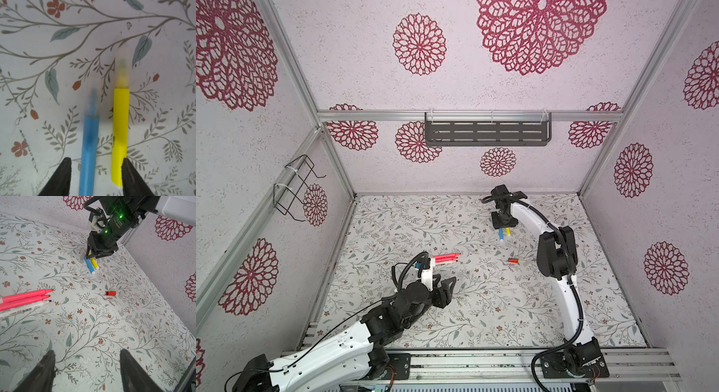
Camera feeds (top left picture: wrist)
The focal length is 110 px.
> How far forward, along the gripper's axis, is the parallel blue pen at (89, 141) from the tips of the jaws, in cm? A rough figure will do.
2 cm
